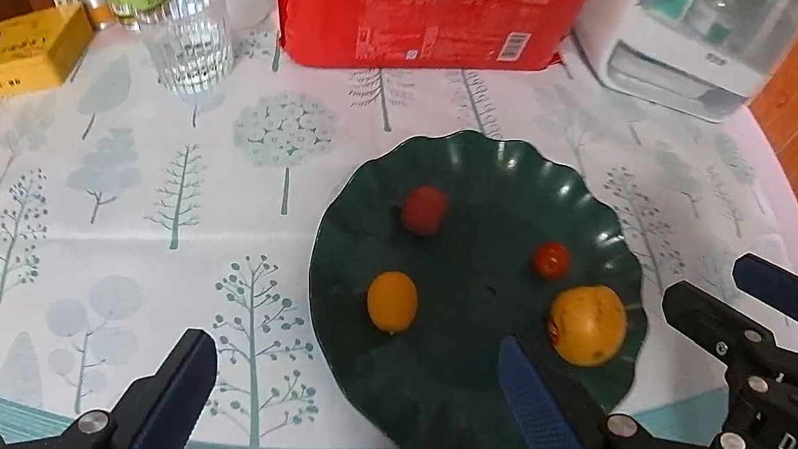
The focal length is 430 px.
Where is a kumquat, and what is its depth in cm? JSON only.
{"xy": [392, 300], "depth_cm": 24.9}
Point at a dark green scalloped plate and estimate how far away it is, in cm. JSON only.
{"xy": [426, 400], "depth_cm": 24.1}
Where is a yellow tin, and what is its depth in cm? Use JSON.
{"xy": [21, 51], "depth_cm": 33.7}
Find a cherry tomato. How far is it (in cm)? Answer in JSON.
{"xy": [551, 259], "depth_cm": 27.2}
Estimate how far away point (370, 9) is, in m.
0.315
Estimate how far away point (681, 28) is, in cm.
30.1
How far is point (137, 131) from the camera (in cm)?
34.2
